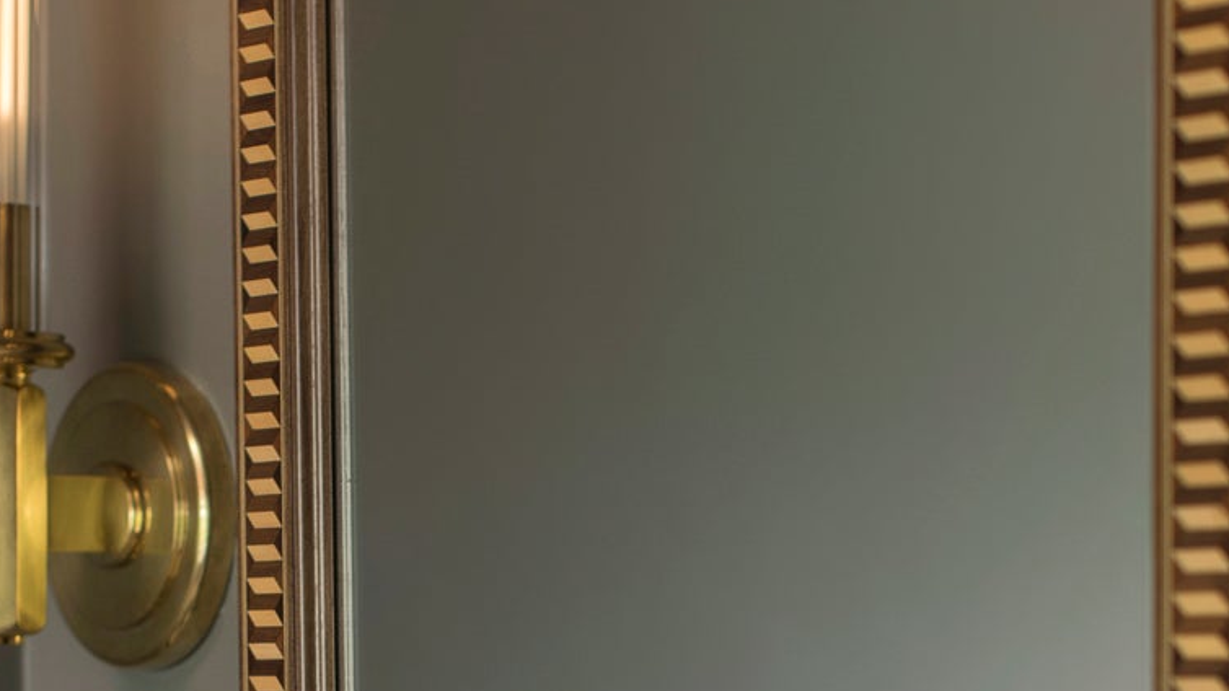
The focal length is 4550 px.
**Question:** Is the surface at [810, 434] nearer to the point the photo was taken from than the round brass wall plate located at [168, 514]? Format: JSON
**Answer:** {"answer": true}

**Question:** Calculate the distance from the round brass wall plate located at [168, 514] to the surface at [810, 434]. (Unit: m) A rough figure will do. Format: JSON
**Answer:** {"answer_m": 0.4}

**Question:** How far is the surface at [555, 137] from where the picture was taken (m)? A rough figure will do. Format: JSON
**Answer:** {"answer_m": 1.4}

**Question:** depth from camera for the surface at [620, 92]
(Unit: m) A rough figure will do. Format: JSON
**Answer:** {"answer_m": 1.4}

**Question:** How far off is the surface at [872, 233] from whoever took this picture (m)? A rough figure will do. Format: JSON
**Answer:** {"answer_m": 1.3}

